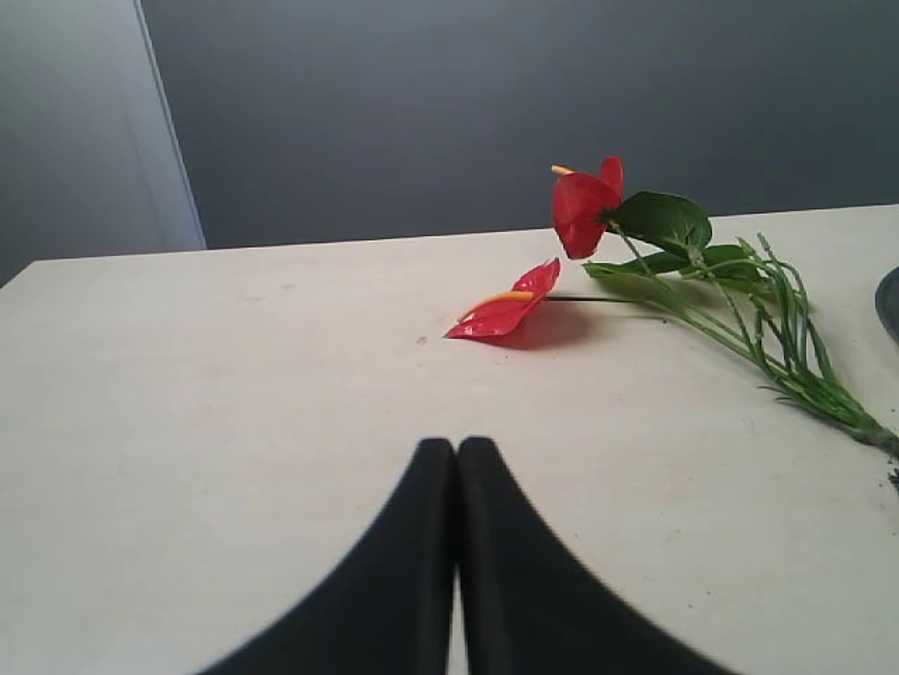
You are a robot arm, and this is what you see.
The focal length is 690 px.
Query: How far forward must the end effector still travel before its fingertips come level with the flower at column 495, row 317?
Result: approximately 39.2 centimetres
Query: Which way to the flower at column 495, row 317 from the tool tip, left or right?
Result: right
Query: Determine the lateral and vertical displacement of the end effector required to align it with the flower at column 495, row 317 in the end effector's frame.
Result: right 3.5 centimetres, down 12.2 centimetres
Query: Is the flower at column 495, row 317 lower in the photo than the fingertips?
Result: no
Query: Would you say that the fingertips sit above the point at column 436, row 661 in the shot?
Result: yes
